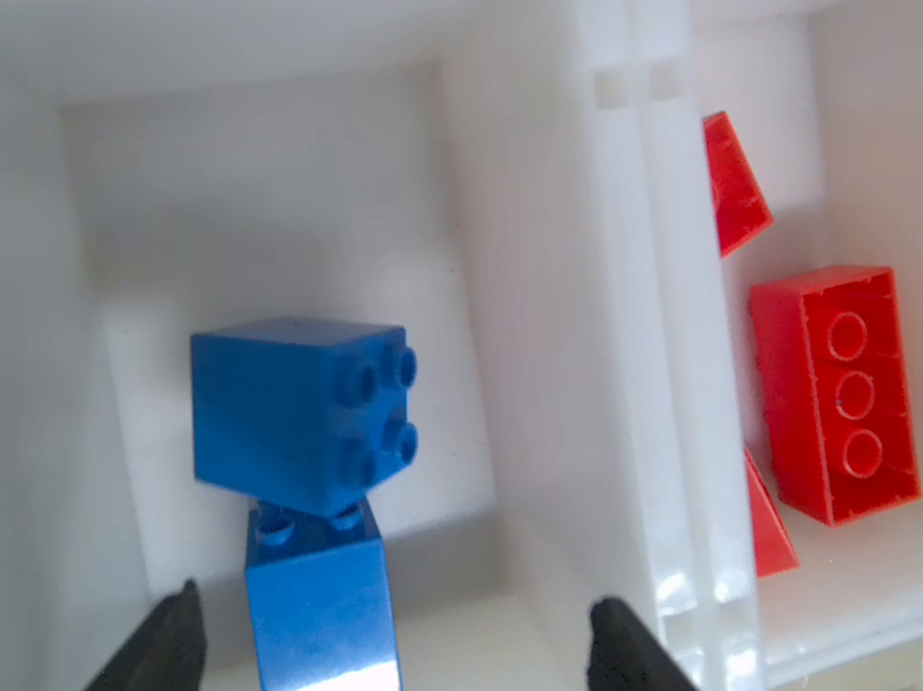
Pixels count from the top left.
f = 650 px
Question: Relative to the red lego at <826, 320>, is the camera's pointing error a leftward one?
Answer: yes

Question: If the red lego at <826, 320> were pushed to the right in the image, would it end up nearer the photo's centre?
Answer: no

